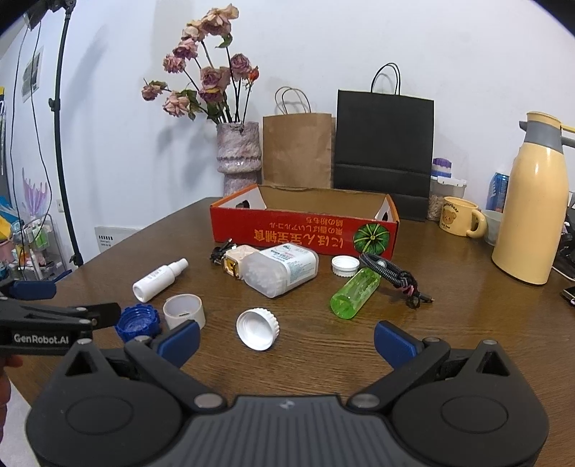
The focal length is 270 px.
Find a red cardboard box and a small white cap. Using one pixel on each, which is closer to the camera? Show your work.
Red cardboard box: pixel (328, 221), depth ≈ 42.1 cm
Small white cap: pixel (256, 325), depth ≈ 25.7 cm
Compare the depths: 25.7 < 42.1
Closer: small white cap
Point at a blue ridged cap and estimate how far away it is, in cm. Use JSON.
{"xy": [138, 320], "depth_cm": 26.4}
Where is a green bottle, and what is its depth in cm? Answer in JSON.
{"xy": [354, 294], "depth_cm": 29.2}
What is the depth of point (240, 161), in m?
0.708
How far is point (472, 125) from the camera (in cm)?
58.9
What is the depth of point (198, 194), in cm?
92.3
